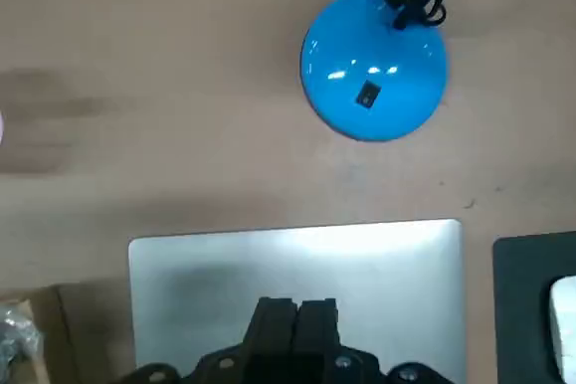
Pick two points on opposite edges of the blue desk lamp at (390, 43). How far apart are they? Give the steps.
True size ≈ 13.0 cm
Opposite edges: (309, 29), (445, 53)
Apparent size = √((445 - 309)² + (53 - 29)²) = 138 px
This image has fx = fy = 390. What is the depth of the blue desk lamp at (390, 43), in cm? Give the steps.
Distance from the camera = focal length · true size / apparent size = 390 · 13.0 / 138 = 36.7 cm
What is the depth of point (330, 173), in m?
0.360
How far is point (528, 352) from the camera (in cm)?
39.5
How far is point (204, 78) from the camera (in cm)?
34.2
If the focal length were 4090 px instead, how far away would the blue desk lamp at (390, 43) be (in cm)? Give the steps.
Distance from the camera = focal length · true size / apparent size = 4090 · 13.0 / 138 = 385.3 cm
